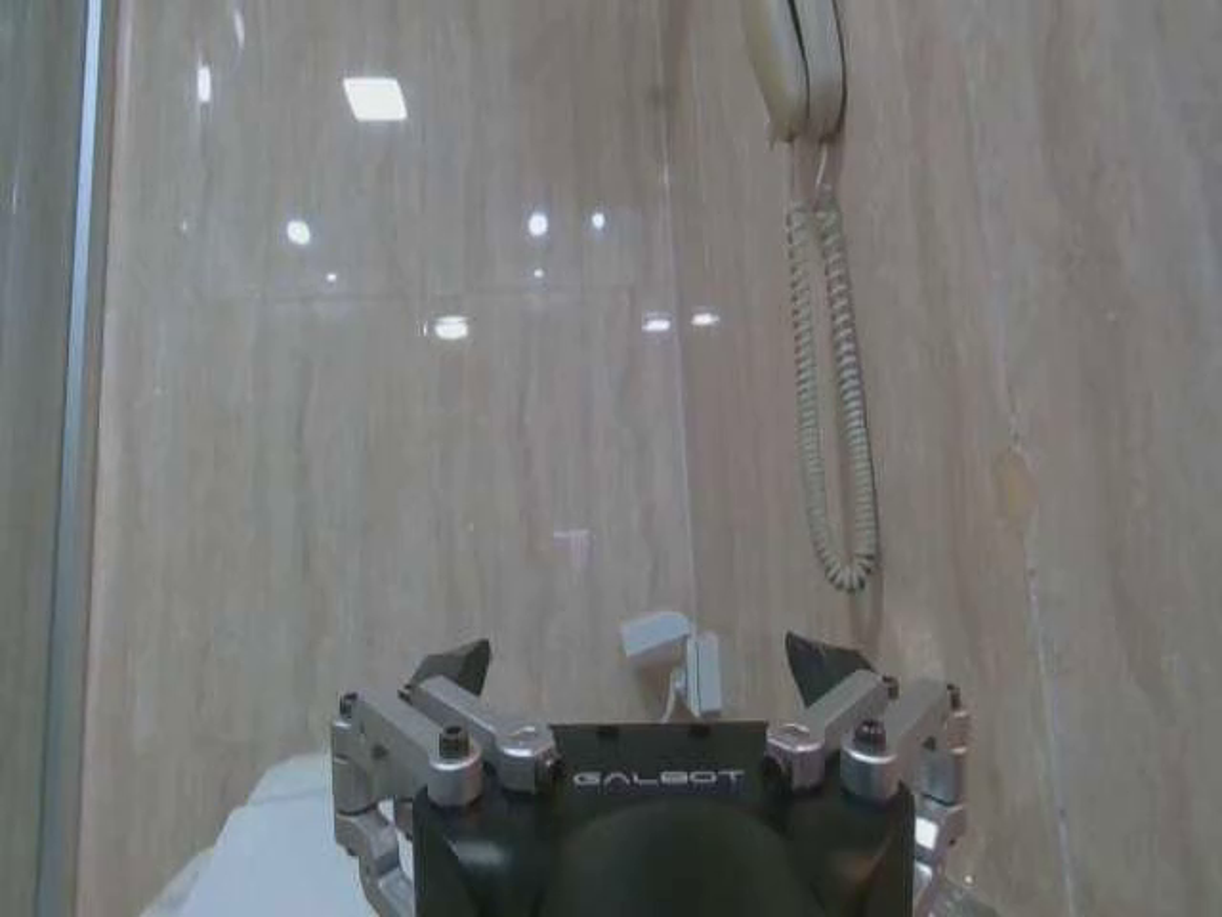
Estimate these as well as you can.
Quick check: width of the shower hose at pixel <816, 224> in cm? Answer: 4.4 centimetres
